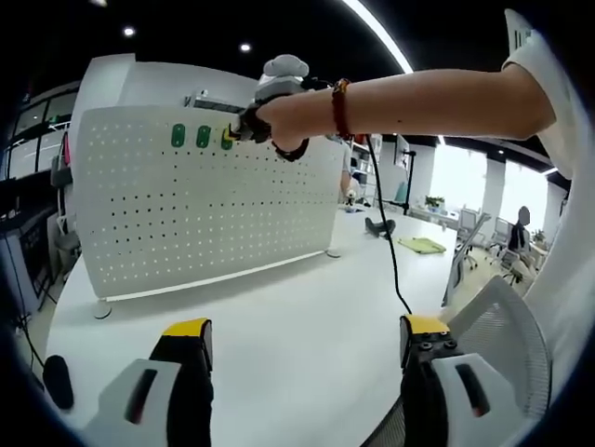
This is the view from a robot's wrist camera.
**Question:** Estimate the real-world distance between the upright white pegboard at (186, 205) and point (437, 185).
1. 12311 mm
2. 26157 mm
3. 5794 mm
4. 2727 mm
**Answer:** 3

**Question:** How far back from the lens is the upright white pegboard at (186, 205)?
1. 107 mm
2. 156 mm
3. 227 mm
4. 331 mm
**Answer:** 4

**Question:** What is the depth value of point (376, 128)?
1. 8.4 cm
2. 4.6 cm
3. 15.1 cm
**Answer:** 3

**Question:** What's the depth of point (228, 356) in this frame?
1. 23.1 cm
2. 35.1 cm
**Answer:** 1

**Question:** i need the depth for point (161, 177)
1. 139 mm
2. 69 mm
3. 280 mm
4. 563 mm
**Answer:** 3

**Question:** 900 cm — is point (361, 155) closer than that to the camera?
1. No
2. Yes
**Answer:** 2

